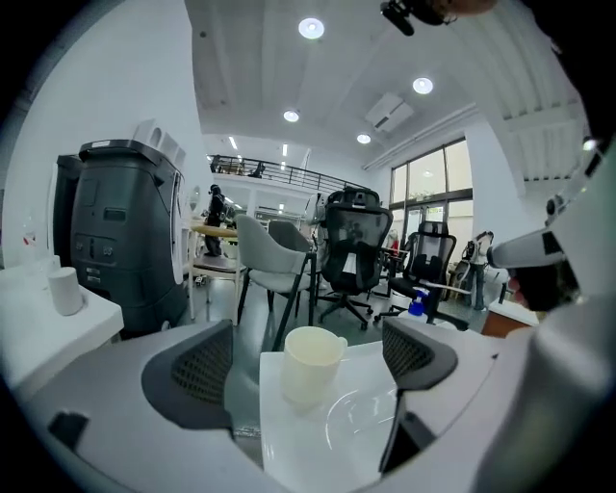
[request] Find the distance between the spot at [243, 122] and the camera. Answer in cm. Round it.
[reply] 453 cm
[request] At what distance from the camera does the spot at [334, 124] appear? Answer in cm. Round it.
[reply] 461 cm
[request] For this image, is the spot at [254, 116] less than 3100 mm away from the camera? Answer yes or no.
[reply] No
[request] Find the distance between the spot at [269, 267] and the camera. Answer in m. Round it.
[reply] 0.70 m
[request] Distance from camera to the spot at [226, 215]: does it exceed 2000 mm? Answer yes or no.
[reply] Yes
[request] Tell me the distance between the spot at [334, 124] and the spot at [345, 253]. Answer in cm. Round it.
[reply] 600 cm
